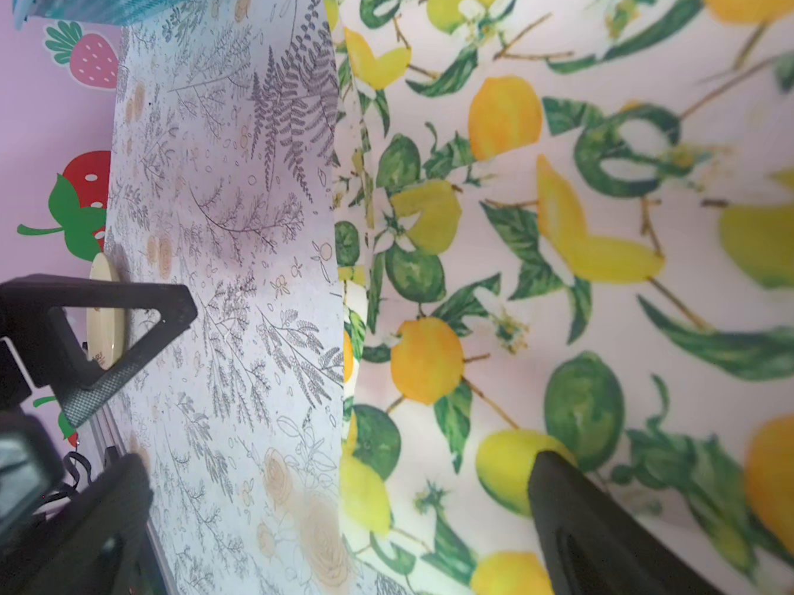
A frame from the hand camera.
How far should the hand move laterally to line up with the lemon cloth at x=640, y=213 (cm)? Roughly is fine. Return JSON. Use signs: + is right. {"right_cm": 6}
